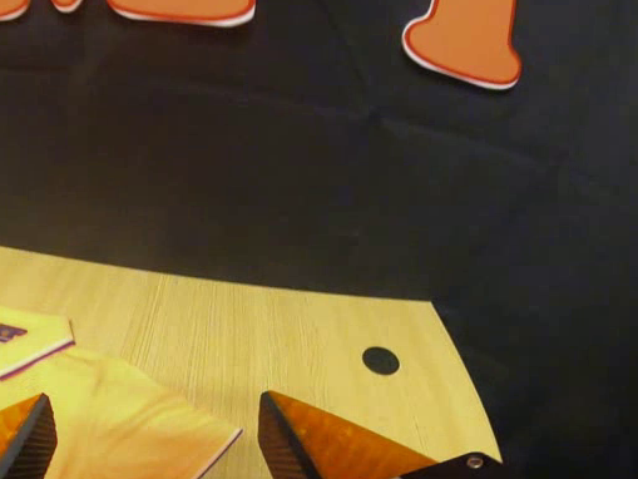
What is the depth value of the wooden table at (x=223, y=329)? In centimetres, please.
44.7 centimetres
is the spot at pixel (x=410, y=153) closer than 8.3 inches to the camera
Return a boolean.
false
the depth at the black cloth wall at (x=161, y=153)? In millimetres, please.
409 millimetres
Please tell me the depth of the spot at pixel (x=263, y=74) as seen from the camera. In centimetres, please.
37.1 centimetres
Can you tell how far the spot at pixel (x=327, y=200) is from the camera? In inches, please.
18.9 inches
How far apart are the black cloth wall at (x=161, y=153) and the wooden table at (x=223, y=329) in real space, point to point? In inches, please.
9.4 inches
